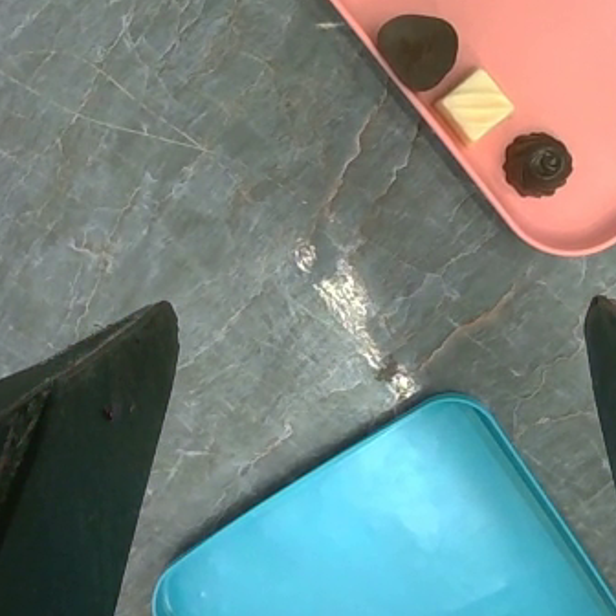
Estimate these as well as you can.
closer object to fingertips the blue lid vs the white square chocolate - The white square chocolate.
